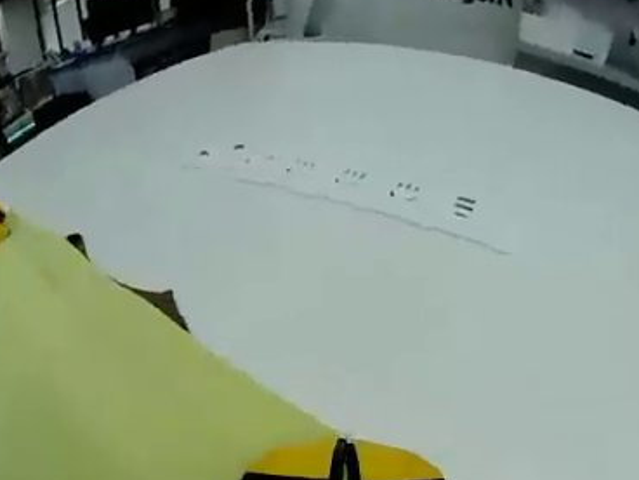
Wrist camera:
Where along the depth axis is point 200,91, counting from the camera, in cm? Digits only.
52
Find the distance between point 502,42 and the camera. Measure in cm. Digits only.
182
Is distance camera to point 141,399 smaller than 20 cm?
Yep.
Based on this photo, what's the distance between point 544,256 and point 575,47, in cm? Digits only.
180
At what distance from the camera does point 575,47 appear, in cm? Digits only.
127
